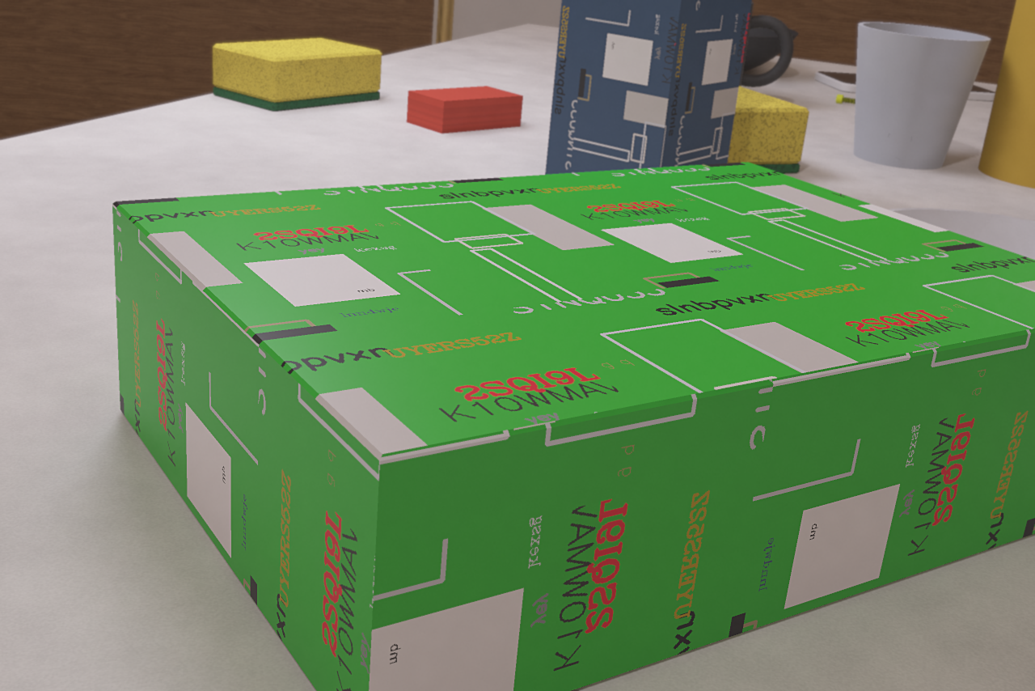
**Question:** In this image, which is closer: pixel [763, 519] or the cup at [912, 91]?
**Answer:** pixel [763, 519]

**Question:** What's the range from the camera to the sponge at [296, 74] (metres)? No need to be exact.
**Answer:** 0.78 m

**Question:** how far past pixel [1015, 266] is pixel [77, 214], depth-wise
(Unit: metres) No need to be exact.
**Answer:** 0.19 m

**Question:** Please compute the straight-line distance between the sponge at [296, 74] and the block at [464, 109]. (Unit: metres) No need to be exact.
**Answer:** 0.11 m

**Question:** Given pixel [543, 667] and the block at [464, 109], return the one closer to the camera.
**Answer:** pixel [543, 667]

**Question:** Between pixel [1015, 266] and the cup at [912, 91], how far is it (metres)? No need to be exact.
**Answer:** 0.45 m

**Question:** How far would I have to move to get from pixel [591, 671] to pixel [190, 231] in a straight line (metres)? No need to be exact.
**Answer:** 0.15 m

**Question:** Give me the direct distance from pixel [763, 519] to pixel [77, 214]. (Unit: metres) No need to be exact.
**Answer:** 0.38 m

